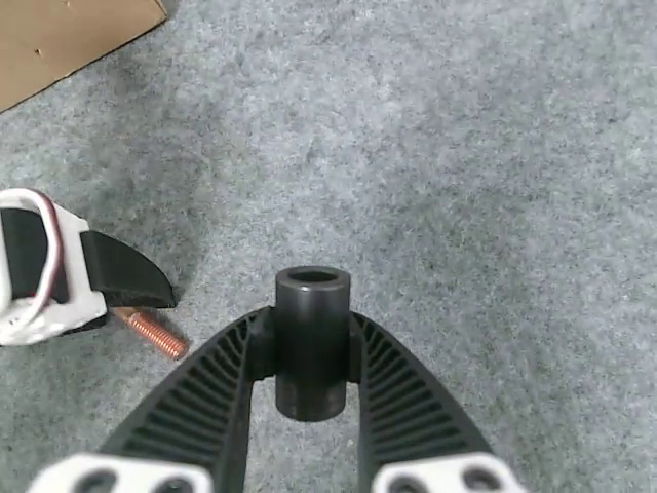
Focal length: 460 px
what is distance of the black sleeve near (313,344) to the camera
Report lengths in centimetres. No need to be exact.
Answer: 12 cm
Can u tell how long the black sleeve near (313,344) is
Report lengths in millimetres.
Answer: 41 mm
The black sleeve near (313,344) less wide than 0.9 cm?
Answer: no
